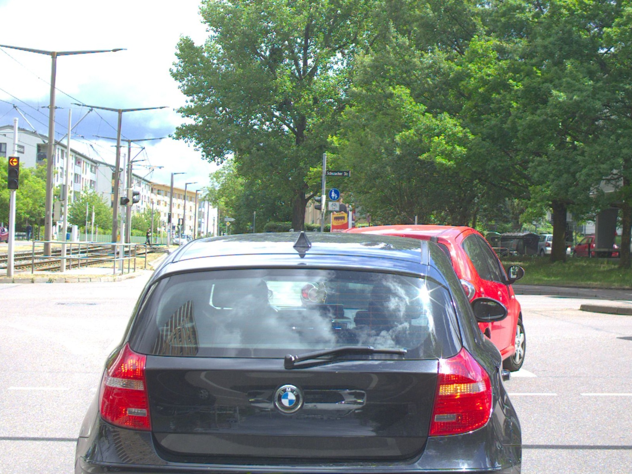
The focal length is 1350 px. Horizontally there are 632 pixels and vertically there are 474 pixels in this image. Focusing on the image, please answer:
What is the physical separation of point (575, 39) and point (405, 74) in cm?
1458

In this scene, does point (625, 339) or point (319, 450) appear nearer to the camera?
point (319, 450)

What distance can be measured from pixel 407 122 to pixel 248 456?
46.4m

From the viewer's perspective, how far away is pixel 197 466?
466 centimetres

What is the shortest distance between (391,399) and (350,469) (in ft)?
0.90

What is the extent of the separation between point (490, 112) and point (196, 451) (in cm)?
4236

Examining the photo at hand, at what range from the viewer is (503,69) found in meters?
46.0

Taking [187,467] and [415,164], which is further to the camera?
[415,164]

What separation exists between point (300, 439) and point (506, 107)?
1585 inches

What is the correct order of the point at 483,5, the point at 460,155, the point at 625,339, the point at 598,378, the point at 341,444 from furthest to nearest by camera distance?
1. the point at 483,5
2. the point at 460,155
3. the point at 625,339
4. the point at 598,378
5. the point at 341,444

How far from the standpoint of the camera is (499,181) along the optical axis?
5078 cm

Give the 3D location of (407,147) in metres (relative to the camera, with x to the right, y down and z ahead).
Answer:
(3.28, -3.20, 48.80)

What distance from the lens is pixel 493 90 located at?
45544 mm

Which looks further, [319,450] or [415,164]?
[415,164]

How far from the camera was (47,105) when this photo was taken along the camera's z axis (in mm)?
62833

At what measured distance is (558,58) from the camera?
38.3m

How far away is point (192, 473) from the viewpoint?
4.72 meters

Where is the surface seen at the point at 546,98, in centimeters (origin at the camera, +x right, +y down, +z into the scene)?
(774, -460, 4552)

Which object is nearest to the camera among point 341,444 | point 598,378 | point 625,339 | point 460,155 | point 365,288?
point 341,444

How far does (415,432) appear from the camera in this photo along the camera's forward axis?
4.60m

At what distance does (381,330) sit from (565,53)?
112ft

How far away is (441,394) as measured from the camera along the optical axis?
4678 millimetres

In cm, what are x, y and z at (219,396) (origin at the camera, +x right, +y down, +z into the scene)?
(-33, 55, 466)
